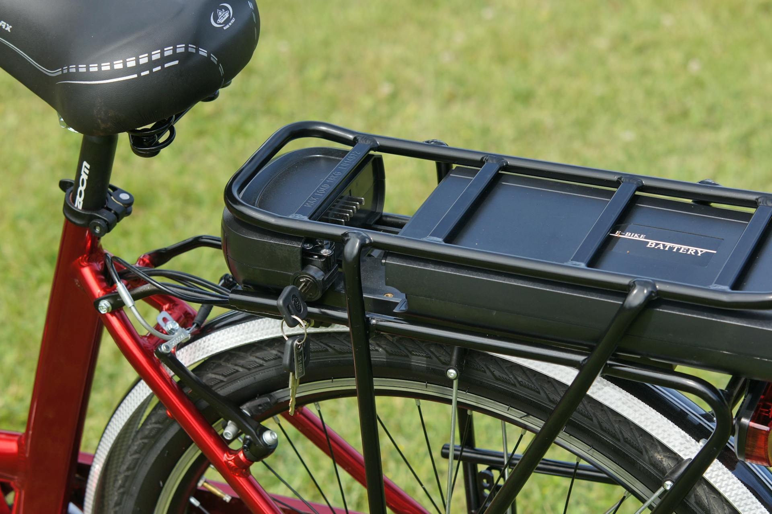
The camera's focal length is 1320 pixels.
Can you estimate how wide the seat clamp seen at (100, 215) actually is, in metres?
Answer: 0.050
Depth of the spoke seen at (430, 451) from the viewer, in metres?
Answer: 1.043
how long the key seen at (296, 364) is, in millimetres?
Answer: 54
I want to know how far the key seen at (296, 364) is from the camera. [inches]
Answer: 34.5
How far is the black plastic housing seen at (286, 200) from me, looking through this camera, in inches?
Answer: 37.1
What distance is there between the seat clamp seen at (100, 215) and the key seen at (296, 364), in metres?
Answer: 0.208
